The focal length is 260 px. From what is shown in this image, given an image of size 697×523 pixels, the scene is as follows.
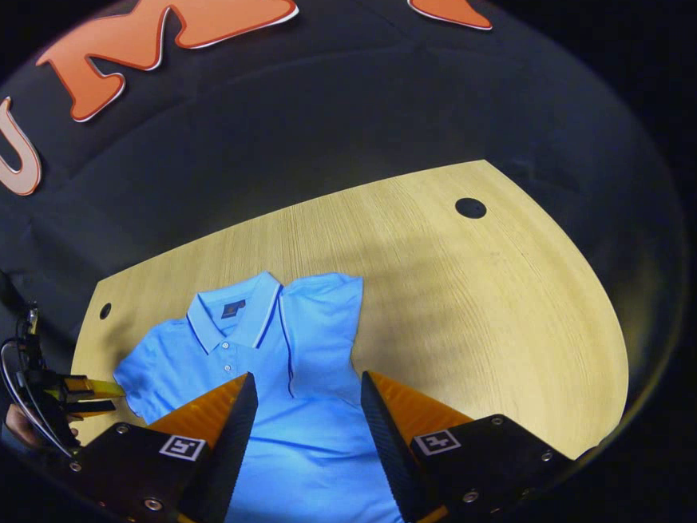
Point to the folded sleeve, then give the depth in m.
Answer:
[327, 333], 0.284 m

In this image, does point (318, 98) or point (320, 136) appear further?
point (320, 136)

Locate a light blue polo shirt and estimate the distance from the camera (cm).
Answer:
(298, 455), 19.1 cm

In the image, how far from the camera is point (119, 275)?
46.0cm

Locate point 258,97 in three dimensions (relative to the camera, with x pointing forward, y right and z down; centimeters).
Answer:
(24.9, -10.2, -24.2)

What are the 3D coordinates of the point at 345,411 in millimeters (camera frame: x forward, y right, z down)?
(223, 5, 175)

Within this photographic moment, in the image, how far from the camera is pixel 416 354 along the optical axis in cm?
26.0

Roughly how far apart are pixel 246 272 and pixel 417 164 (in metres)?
0.377

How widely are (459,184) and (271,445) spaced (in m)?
0.533

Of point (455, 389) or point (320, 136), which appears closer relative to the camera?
point (455, 389)

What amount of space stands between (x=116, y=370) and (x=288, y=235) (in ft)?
1.430

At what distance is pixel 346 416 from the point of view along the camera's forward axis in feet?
0.721

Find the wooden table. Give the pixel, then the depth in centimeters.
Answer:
(465, 296), 29.3 centimeters

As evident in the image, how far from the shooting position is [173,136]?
254 millimetres

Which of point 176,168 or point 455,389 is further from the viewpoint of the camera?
point 176,168

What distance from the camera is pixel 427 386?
0.766ft

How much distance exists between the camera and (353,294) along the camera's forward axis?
31.3 centimetres

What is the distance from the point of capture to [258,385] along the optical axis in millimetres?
258

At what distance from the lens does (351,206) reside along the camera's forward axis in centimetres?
43.5

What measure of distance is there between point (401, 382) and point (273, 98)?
0.414m
